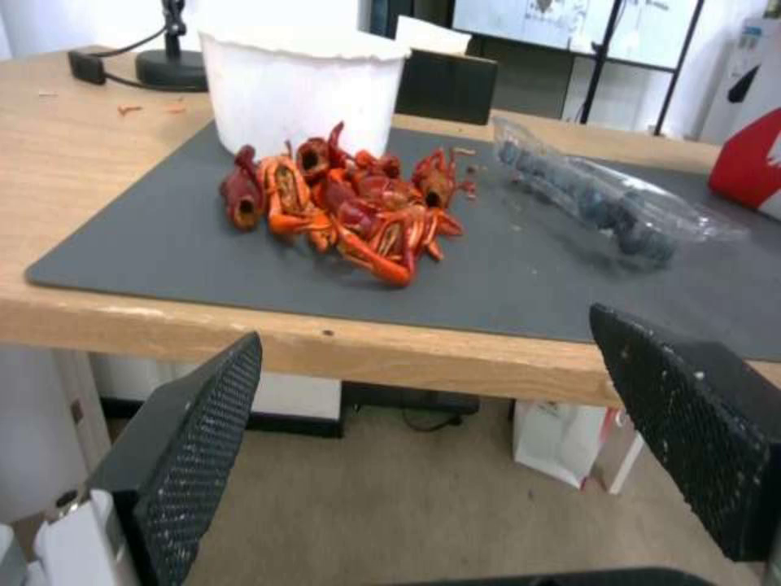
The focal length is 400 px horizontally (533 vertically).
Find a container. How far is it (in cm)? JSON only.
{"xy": [283, 82], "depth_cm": 35.0}
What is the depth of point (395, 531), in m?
1.016
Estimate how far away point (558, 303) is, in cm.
28.0
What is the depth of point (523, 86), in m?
2.650
